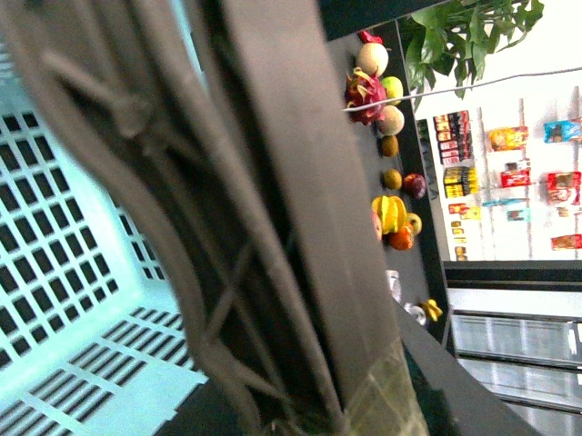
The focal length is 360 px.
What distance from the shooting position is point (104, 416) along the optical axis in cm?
23.5

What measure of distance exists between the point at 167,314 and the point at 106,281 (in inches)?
2.62

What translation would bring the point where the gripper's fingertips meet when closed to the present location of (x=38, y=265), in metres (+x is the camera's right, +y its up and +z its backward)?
(-0.211, -0.016, -0.185)

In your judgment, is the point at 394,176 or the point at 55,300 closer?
the point at 55,300

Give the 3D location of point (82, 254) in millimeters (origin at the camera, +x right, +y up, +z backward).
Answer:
(-183, -28, -316)

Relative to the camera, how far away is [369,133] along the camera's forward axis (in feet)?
3.326

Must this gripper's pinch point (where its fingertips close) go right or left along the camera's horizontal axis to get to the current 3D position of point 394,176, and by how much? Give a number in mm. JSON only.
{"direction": "right", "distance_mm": 298}

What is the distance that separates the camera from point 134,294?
35.1 centimetres

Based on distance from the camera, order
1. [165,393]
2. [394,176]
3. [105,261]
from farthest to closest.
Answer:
1. [394,176]
2. [105,261]
3. [165,393]

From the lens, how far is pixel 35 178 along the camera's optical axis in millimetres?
288

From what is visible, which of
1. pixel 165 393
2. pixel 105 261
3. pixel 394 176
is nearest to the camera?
pixel 165 393

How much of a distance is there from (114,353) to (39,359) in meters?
0.056

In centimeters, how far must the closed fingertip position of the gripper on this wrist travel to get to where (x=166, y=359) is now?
21.9

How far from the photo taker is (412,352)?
7.6 centimetres

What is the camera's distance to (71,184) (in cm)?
31.0

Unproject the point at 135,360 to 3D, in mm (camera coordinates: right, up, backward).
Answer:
(-121, -106, -279)

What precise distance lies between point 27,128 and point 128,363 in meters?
0.202

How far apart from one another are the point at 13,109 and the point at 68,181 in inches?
2.56

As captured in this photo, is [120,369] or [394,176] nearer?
[120,369]

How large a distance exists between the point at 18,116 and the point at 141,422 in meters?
0.245

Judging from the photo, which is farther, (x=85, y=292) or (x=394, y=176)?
(x=394, y=176)

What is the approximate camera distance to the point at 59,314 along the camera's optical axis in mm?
298

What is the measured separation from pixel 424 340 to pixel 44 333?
0.314 metres

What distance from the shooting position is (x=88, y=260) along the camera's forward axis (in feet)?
1.050

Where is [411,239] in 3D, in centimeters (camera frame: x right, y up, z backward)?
(35.7, -4.8, -107.4)

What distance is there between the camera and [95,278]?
325 mm

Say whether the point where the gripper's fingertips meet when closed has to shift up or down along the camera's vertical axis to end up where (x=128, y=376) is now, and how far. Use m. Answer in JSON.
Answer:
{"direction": "down", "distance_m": 0.094}
